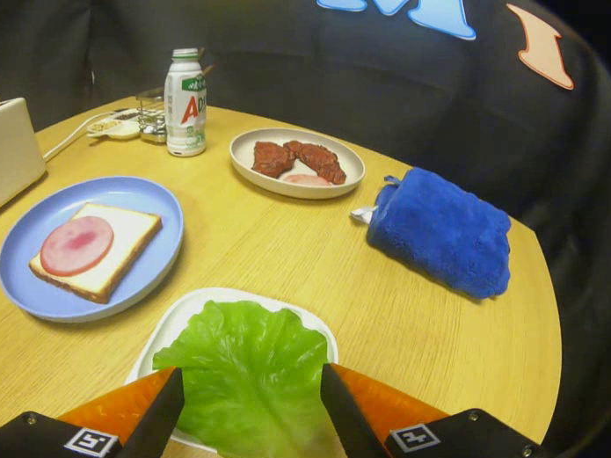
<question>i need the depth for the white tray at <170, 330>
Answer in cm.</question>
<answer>Approx. 18.0 centimetres.</answer>
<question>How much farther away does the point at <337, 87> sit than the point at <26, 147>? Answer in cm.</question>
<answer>Approx. 33.8 centimetres.</answer>
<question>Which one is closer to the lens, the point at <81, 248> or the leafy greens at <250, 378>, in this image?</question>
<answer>The leafy greens at <250, 378>.</answer>
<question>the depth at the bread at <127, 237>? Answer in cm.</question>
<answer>Approx. 22.1 centimetres.</answer>
